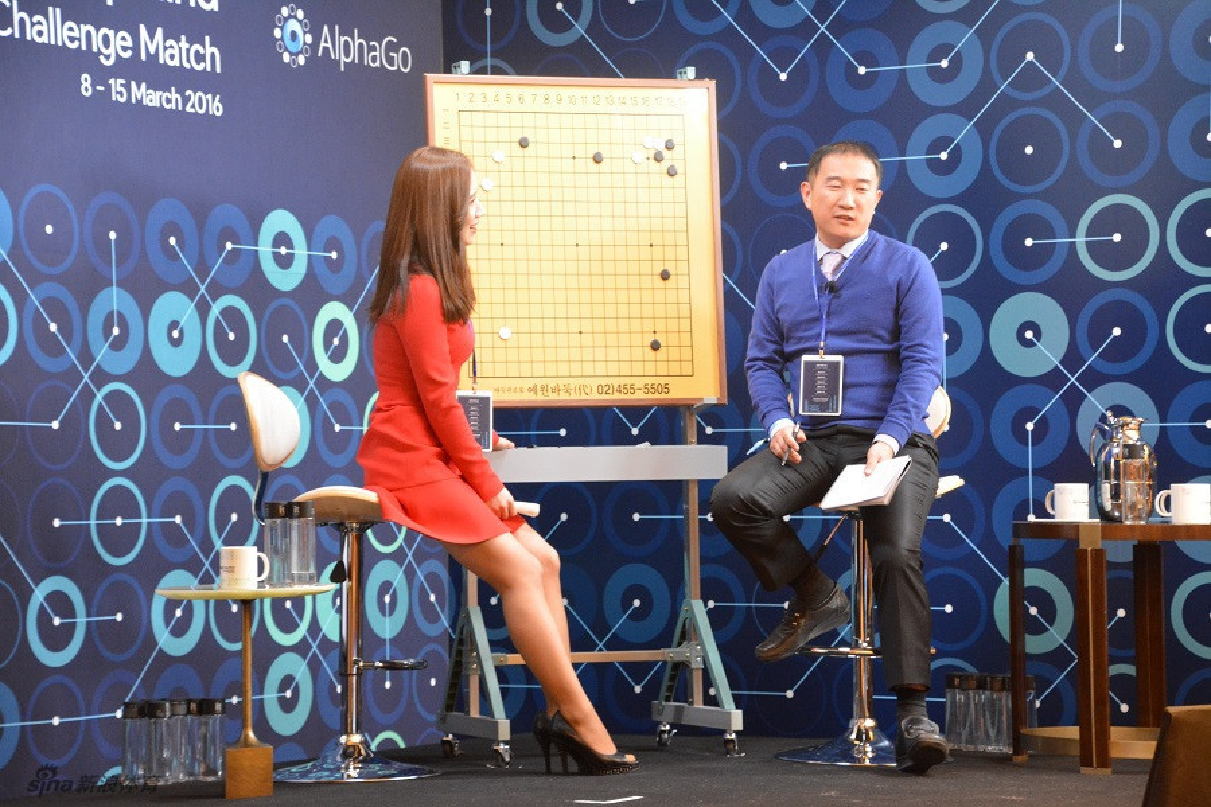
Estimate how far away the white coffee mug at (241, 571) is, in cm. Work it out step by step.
Edge pixels: (219, 568), (268, 568)
True size ≈ 11.3 cm
Apparent size = 268 - 219 = 49 px
Focal length ≈ 3760 px
Distance = focal length · true size / apparent size = 3760 · 11.3 / 49 = 867.1 cm
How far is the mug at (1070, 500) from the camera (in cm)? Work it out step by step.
Edge pixels: (1044, 501), (1090, 501)
True size ≈ 10.8 cm
Apparent size = 1090 - 1044 = 46 px
Distance = focal length · true size / apparent size = 3760 · 10.8 / 46 = 882.8 cm
